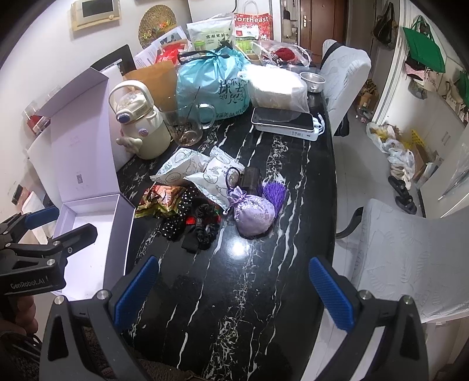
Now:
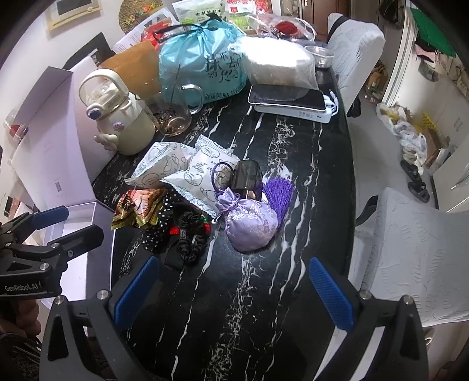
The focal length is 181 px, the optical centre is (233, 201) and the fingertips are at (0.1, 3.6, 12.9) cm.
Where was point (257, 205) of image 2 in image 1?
[259, 199]
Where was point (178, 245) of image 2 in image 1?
[194, 231]
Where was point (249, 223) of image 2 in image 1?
[254, 211]
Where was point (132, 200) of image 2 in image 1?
[156, 193]
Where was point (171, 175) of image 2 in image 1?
[192, 174]
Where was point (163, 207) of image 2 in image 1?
[182, 201]
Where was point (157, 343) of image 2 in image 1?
[168, 322]
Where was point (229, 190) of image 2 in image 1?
[238, 188]
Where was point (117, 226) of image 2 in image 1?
[140, 215]
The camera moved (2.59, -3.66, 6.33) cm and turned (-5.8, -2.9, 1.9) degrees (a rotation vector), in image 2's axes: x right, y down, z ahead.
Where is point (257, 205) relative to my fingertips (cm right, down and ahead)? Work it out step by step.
Match in image 1: (259, 199)
Lens distortion: small
Without the rotation = (259, 199) rotated by (5.8, 2.9, -1.9) degrees = (268, 179)
Shift in y = 179 - 205 = -26 px
Pixels from centre = 179 - 201 = -22 px
Depth = (focal length * move down - pixels from centre * move ahead) / shift = (181 * (-3.66) - (-22) * 6.33) / (-26) = (-662.46 - (-139.26)) / (-26) = -523.2 / (-26) = 20.1 cm
Right of the camera = (x - centre x) * depth / focal length = (257 - 233) * 20.1 / 181 = 2.7 cm
Down from the camera = (y - centre y) * depth / focal length = (205 - 201) * 20.1 / 181 = 0.4 cm
Offset = (right, down, depth) - fingertips = (2.7, 0.4, 20.1) - (0.1, 3.6, 12.9) = (2.6, -3.2, 7.2) cm
Between the fingers? no
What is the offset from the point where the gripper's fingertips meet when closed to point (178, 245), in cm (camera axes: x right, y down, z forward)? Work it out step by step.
Match in image 1: (194, 231)
Lens distortion: small
Without the rotation = (194, 231) rotated by (5.8, 2.9, -1.9) degrees = (205, 213)
Shift in y = 213 - 245 = -32 px
Pixels from centre = 213 - 201 = 12 px
Depth = (focal length * move down - pixels from centre * move ahead) / shift = (181 * (-3.66) - 12 * 6.33) / (-32) = (-662.46 - 75.96) / (-32) = -738.42 / (-32) = 23.1 cm
Right of the camera ≈ -7.5 cm
Down from the camera ≈ 5.9 cm
Offset = (right, down, depth) - fingertips = (-7.5, 5.9, 23.1) - (0.1, 3.6, 12.9) = (-7.6, 2.3, 10.2) cm
Between the fingers? no
